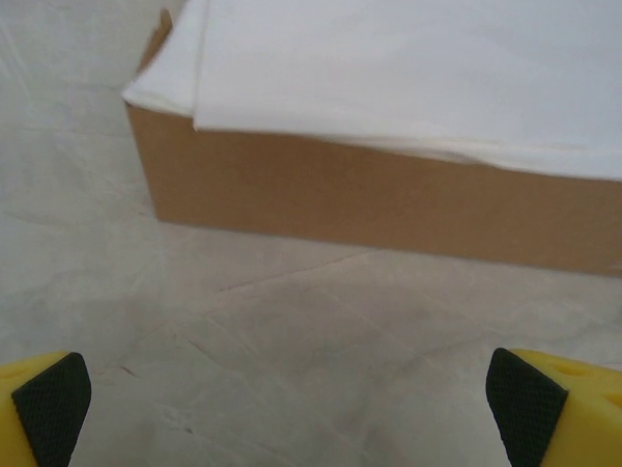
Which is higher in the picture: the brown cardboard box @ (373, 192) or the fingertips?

The brown cardboard box @ (373, 192).

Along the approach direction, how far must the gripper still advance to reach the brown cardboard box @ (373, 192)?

5.9 centimetres.

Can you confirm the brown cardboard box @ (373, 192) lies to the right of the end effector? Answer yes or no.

Yes.

